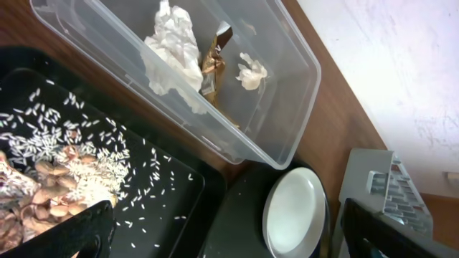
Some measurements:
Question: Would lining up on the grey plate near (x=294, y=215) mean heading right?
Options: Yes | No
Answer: Yes

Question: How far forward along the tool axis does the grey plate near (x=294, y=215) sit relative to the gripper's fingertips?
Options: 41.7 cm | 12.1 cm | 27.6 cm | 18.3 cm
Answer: 27.6 cm

